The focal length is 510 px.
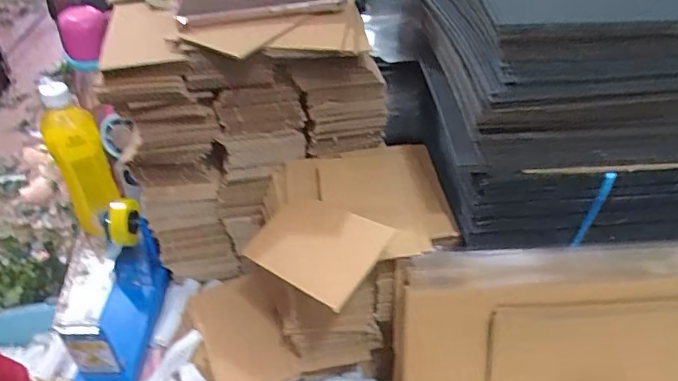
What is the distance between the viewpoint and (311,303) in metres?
0.51

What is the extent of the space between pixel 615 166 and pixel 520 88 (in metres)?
0.13

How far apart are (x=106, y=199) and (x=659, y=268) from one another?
0.66 metres

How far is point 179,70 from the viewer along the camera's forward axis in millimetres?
484

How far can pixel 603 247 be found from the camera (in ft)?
1.51

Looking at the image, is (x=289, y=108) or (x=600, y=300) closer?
(x=600, y=300)

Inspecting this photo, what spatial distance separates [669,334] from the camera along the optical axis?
45.5cm

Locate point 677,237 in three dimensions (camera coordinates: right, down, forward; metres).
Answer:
(0.320, 0.045, 0.471)

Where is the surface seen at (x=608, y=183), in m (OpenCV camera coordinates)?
(0.227, -0.006, 0.421)

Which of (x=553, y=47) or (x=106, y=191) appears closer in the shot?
(x=553, y=47)

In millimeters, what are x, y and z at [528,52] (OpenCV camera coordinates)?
(127, -93, 336)

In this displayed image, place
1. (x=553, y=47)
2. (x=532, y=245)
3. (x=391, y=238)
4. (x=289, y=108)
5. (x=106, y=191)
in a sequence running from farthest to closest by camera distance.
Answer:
(x=106, y=191) > (x=289, y=108) > (x=532, y=245) > (x=391, y=238) > (x=553, y=47)

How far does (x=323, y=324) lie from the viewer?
0.50 m

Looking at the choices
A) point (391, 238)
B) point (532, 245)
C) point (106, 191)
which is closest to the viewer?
point (391, 238)

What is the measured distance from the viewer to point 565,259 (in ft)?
1.50

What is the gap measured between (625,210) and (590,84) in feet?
0.49

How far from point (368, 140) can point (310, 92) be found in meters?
0.10

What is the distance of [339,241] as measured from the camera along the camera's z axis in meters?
0.44

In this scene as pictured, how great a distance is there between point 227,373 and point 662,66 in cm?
47.4

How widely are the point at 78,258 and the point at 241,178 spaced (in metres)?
0.31

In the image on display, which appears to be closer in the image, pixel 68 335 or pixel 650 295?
pixel 650 295

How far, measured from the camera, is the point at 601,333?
0.45 metres

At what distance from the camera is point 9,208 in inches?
81.78
